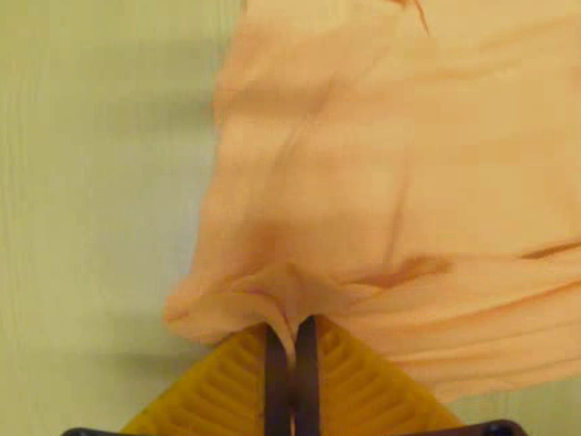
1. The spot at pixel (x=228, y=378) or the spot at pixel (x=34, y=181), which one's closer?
spot at pixel (x=228, y=378)
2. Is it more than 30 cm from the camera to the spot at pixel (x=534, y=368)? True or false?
false
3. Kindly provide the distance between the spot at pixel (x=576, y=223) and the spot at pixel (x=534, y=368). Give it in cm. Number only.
9.2
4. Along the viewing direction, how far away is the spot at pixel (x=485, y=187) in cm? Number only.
20.4
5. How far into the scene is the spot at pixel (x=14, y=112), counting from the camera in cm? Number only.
20.9
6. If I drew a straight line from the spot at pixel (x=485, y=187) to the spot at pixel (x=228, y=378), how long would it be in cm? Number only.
16.3
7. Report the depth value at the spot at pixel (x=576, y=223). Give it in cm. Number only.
20.2
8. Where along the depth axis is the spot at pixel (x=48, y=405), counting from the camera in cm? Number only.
19.8
